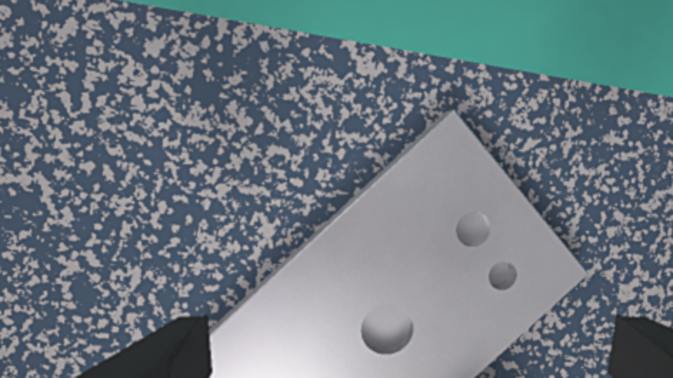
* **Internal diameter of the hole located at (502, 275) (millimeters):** 10
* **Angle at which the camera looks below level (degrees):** 83
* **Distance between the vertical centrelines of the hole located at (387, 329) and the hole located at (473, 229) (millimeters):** 45
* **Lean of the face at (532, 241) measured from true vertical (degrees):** 90
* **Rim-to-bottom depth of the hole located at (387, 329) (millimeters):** 5
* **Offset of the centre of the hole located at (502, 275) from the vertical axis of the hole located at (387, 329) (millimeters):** 44
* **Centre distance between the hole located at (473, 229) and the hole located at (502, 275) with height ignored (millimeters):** 20
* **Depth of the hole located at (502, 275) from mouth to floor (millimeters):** 6
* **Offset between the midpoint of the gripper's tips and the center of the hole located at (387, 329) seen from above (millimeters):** 15
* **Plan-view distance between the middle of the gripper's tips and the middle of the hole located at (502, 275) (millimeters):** 43
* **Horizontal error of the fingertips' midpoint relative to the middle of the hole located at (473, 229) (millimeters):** 37
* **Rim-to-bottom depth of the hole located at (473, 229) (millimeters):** 4
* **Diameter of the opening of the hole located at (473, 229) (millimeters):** 12
